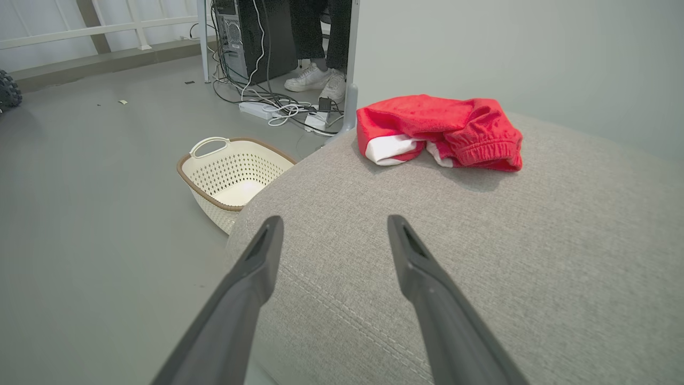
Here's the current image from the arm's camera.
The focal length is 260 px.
Under 0.34m from the camera, the spot at (583, 275)? True or false?
True
i need the depth for the spot at (100, 277)
(in metres)
0.571m
Work out how far the spot at (214, 71) is from the camera's viewpoint. (in metres)
1.614m
